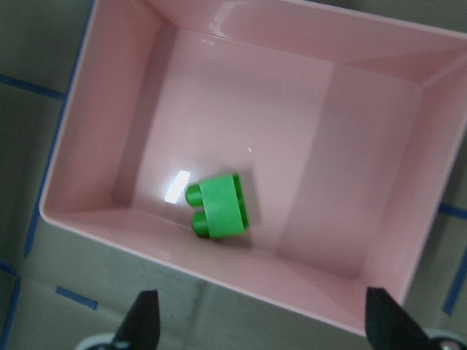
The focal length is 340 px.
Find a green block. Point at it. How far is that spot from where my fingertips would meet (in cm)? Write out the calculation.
Where the fingertips would meet: at (259, 297), depth ≈ 16.0 cm
Green block: at (222, 219), depth ≈ 35.6 cm
Ahead = object depth − fingertip depth = 35.6 − 16.0 = 19.6 cm
Right of the fingertips ≈ -2.4 cm
Down from the fingertips ≈ -1.1 cm
Distance = √(ahead² + right² + down²) = √(19.6² + (-2.4)² + (-1.1)²) = 19.8 cm
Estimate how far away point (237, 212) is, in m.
0.352
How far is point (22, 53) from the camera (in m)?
0.437
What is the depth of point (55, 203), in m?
0.329
